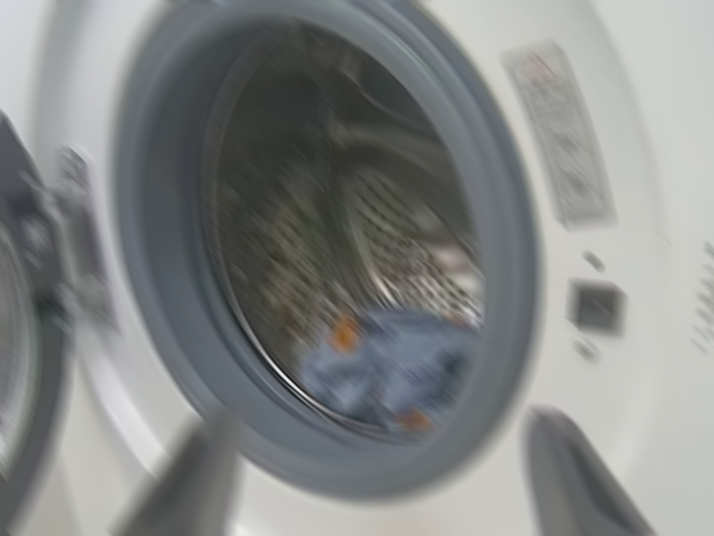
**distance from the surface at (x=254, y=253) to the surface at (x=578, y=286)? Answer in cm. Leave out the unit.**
50.6

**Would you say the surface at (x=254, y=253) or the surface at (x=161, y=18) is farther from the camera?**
surface at (x=254, y=253)

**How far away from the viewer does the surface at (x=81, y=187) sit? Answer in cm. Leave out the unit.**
58.0

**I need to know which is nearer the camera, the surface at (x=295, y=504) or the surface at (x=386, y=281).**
surface at (x=295, y=504)

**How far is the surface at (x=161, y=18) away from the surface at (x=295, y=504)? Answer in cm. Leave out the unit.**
35.3

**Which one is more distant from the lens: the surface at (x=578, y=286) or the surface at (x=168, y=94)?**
surface at (x=168, y=94)

